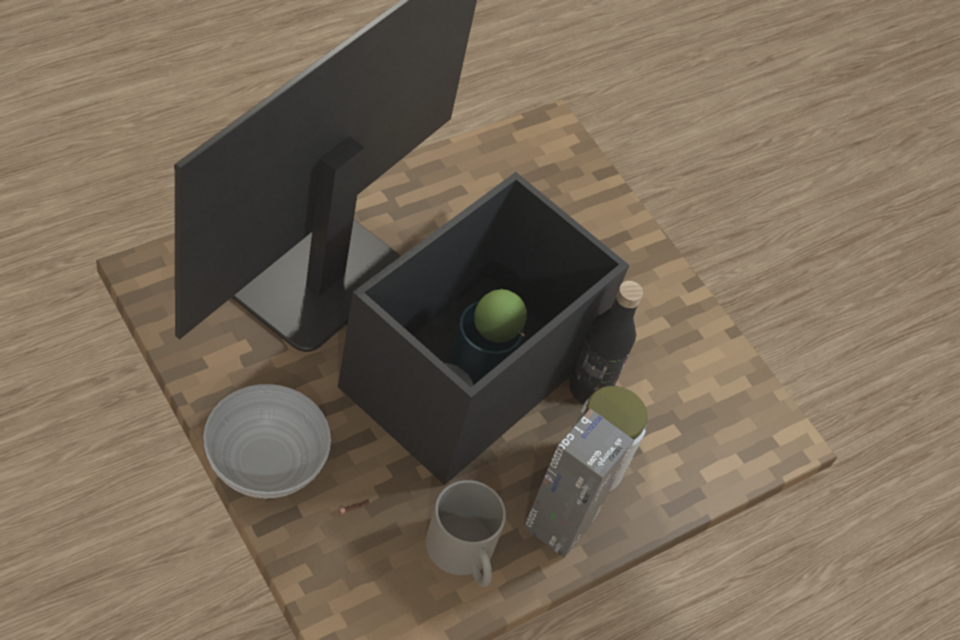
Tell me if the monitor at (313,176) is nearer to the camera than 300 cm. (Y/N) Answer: Y
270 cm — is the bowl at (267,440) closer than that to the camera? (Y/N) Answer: Y
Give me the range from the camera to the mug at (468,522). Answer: 191 cm
